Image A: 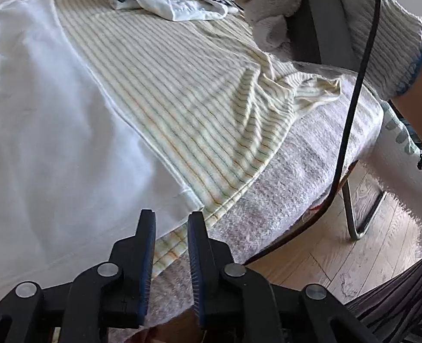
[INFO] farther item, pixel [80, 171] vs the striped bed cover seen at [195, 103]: the striped bed cover seen at [195, 103]
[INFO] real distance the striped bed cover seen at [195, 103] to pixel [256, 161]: 0.08 metres
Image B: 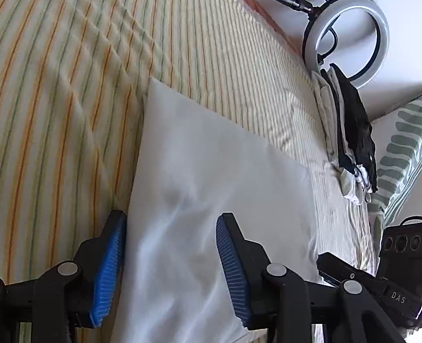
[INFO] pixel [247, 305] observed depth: 0.07 metres
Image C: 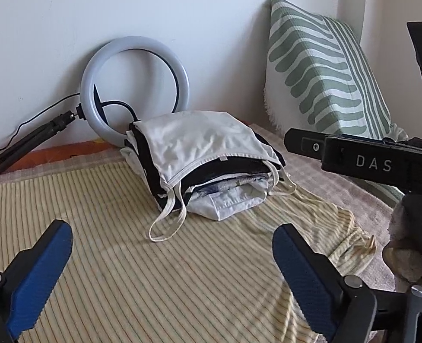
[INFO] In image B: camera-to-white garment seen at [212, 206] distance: 0.16 metres
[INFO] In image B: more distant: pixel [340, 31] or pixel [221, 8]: pixel [340, 31]
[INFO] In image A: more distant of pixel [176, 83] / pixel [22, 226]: pixel [176, 83]
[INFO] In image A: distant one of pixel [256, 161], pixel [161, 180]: pixel [256, 161]
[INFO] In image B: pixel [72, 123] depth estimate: 0.11 metres
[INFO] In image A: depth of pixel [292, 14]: 0.14 metres
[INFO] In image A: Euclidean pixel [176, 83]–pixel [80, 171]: 0.14 metres
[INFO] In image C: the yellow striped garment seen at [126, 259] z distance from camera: 0.32 metres
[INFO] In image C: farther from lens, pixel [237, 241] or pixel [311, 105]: pixel [311, 105]
